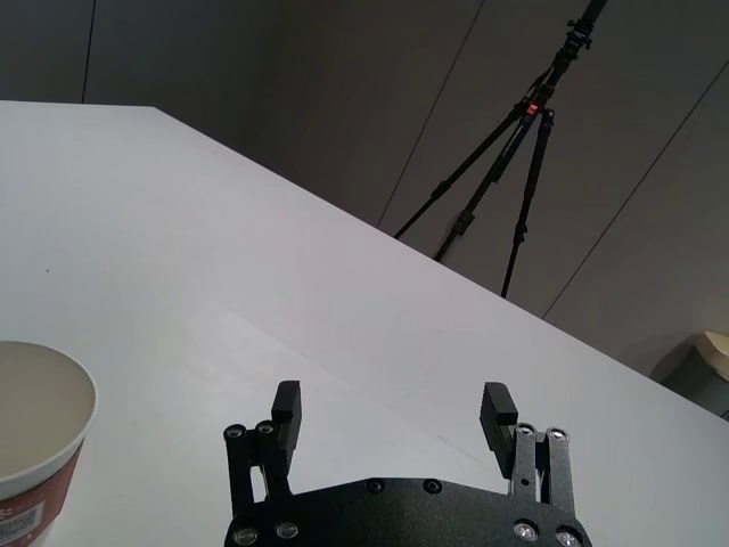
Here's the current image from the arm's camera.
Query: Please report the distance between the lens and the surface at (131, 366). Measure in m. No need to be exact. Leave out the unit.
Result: 0.39
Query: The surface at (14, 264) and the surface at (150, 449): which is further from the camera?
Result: surface at (14, 264)
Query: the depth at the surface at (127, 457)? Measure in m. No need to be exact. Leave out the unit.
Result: 0.33
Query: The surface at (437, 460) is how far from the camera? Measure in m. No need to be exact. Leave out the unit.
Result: 0.43
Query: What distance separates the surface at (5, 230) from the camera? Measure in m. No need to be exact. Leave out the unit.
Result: 0.47
